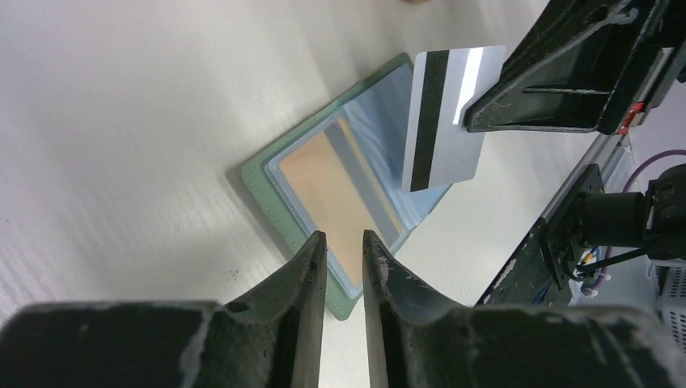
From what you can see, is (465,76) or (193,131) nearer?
(193,131)

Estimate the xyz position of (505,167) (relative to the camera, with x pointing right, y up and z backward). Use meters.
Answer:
(0.150, 0.026, -0.335)

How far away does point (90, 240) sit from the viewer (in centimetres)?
13.2

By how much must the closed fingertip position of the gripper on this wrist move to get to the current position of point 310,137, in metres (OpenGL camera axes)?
(-0.019, 0.049, -0.039)

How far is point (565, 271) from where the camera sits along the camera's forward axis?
38.8 centimetres

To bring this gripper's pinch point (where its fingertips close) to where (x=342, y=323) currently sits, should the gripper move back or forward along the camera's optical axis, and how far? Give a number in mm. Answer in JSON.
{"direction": "forward", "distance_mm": 56}

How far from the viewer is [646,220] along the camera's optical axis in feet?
1.156

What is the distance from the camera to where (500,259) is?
1.050 ft

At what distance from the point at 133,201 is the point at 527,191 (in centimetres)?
34.9

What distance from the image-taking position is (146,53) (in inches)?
5.81

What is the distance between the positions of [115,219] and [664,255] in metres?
0.460

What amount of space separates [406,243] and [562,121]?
0.403 feet

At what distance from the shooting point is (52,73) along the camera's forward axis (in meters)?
0.128

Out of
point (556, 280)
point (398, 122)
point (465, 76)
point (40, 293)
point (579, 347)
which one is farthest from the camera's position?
point (556, 280)

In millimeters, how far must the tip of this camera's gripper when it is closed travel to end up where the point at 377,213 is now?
70

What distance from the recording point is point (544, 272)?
14.56 inches

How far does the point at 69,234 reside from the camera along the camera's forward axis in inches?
5.06

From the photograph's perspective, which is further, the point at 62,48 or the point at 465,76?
the point at 465,76

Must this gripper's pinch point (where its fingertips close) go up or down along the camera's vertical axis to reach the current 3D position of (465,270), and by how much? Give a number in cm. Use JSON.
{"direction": "down", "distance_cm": 4.3}

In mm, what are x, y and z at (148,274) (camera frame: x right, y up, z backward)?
(-83, -33, -144)

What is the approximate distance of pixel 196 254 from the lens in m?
0.156

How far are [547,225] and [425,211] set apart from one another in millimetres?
214

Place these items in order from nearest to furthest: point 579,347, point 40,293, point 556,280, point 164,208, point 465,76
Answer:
point 579,347
point 40,293
point 164,208
point 465,76
point 556,280

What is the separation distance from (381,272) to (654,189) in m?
0.410

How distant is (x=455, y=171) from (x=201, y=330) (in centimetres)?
20.9

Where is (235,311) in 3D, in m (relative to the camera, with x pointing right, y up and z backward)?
(-0.022, -0.023, -0.068)

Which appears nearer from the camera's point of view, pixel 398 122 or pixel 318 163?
pixel 318 163
